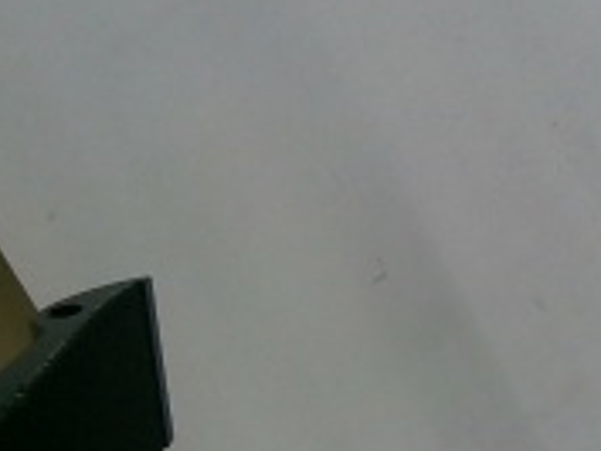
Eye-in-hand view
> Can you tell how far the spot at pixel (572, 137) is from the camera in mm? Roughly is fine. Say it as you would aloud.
Two hundred forty millimetres
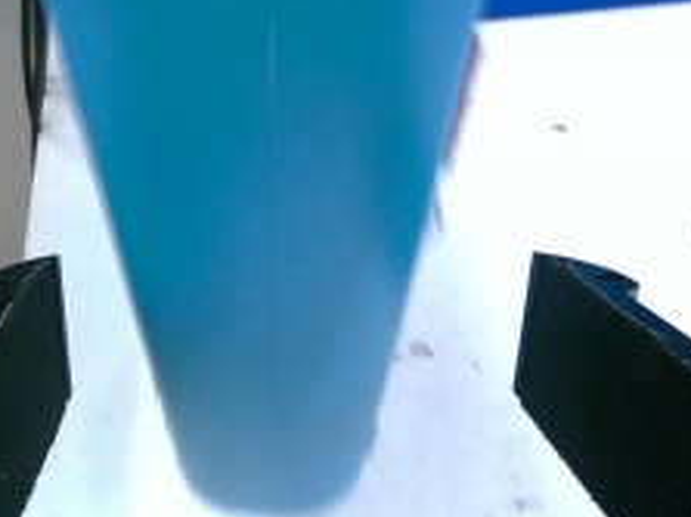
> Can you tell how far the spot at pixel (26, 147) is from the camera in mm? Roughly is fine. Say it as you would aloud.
One thousand two hundred thirty-eight millimetres
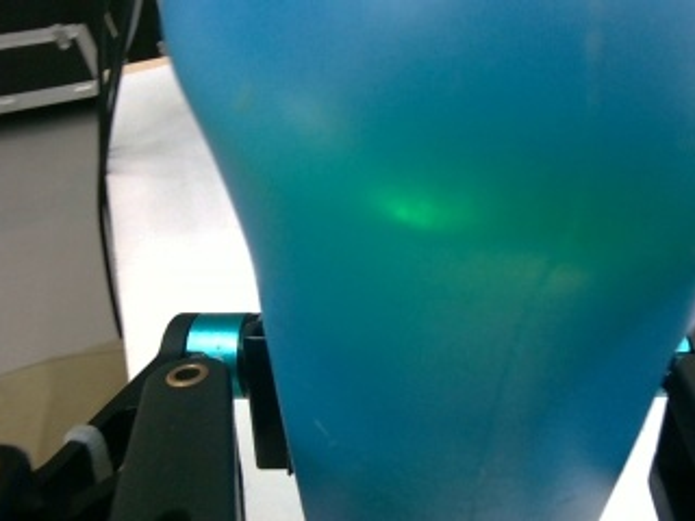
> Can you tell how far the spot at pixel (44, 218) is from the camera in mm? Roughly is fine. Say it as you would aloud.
One thousand five hundred sixty-nine millimetres
